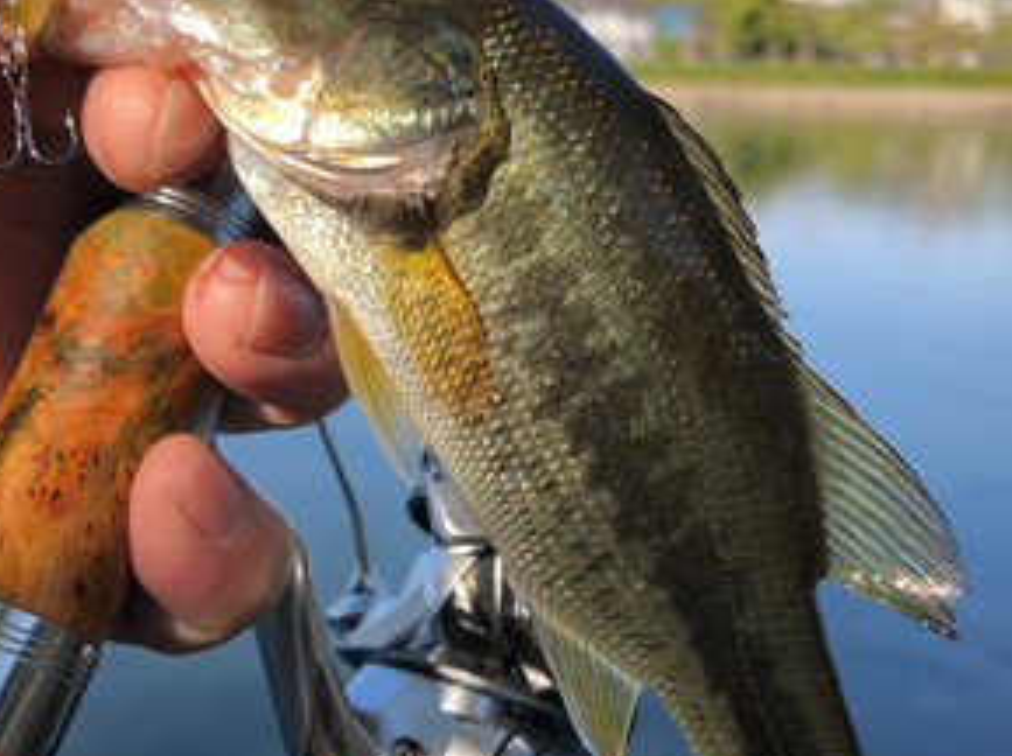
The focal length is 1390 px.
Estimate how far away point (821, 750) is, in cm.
17.4
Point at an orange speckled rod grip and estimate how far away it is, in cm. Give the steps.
Pixel: (78, 428)
Opposite edges: (12, 603), (162, 218)
Apparent span = √((162 - 12)² + (603 - 218)²) = 413 px
Real span ≈ 5.0 cm
Depth = focal length · real span / apparent span = 1390 · 5.0 / 413 = 16.8 cm
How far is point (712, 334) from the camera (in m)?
0.161
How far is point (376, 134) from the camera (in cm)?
15.7
